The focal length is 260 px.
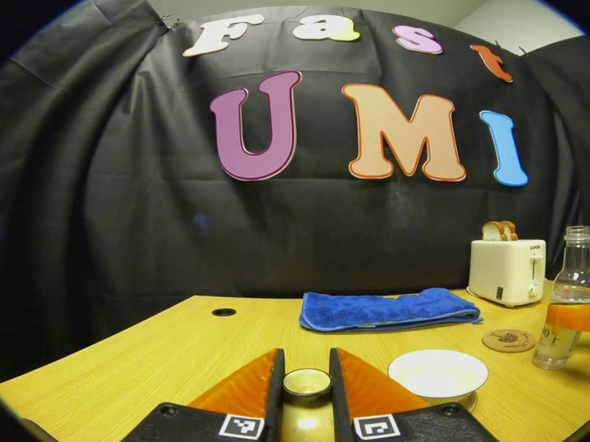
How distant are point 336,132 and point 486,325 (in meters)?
0.58

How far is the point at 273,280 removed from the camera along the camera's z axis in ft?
1.98

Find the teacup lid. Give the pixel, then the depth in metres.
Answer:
[308, 424], 0.083 metres

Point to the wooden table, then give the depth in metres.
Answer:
(158, 355), 0.249 metres

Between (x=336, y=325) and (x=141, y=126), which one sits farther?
(x=141, y=126)

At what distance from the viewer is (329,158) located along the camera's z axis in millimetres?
592

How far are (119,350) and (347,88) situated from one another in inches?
31.23

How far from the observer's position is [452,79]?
58.0 centimetres

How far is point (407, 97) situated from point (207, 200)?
627 mm

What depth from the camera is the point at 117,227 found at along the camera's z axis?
497mm

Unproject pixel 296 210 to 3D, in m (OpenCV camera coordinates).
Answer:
(0.005, -0.029, 0.600)

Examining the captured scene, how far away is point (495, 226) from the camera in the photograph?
45.5 cm

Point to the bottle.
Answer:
(564, 307)

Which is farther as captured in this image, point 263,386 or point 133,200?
point 133,200

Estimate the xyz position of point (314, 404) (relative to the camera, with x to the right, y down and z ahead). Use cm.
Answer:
(0.8, 10.0, 9.2)

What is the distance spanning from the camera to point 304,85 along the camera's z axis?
0.61 meters

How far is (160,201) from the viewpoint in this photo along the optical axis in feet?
1.94

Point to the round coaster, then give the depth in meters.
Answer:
(509, 340), 0.224 meters

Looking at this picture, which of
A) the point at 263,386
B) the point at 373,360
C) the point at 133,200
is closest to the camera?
the point at 263,386

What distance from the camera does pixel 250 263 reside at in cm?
60.8

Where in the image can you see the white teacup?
(438, 372)

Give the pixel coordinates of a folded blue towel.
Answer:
(388, 309)

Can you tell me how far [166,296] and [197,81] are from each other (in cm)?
72.2
